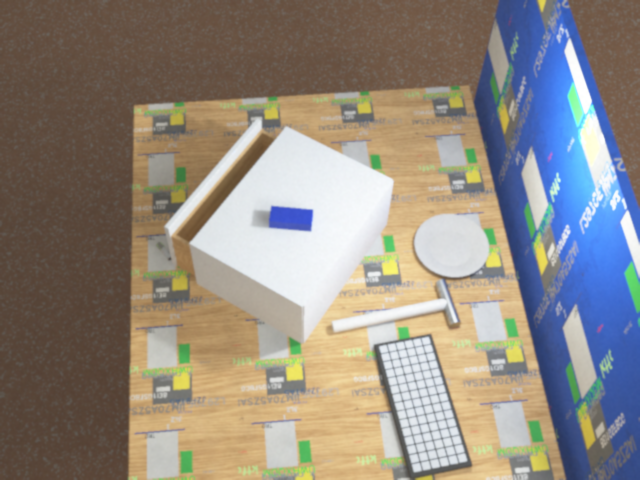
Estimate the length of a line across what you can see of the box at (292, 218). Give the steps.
Physical span ≈ 9.1 cm
Edge pixels: (269, 216), (312, 220)
Span in the image = sqrt((312 - 269)^2 + (220 - 216)^2) = 43 px
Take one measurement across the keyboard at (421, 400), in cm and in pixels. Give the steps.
Physical span ≈ 29.5 cm
Edge pixels: (404, 339), (441, 472)
Span in the image = sqrt((441 - 404)^2 + (472 - 339)^2) = 138 px
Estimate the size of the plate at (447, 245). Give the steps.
Physical span ≈ 17.0 cm
Edge pixels: (415, 245), (488, 245)
Span in the image = 488 - 415 = 73 px
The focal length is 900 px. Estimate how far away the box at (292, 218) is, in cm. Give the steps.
Distance from the camera = focal length * physical span / span in the image = 900 * 9.1 / 43 = 190.5 cm
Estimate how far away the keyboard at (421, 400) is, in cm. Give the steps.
Distance from the camera = focal length * physical span / span in the image = 900 * 29.5 / 138 = 192.4 cm
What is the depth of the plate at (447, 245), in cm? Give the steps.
Distance from the camera = focal length * physical span / span in the image = 900 * 17.0 / 73 = 209.6 cm
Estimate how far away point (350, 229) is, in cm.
192.5
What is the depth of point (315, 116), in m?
2.312
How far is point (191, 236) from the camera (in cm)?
203.0
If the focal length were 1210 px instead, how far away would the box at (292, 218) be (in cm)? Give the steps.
Distance from the camera = focal length * physical span / span in the image = 1210 * 9.1 / 43 = 256.1 cm
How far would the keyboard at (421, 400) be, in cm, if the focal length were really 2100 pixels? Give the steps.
Distance from the camera = focal length * physical span / span in the image = 2100 * 29.5 / 138 = 448.9 cm
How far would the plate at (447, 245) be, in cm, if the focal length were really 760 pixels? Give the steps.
Distance from the camera = focal length * physical span / span in the image = 760 * 17.0 / 73 = 177.0 cm
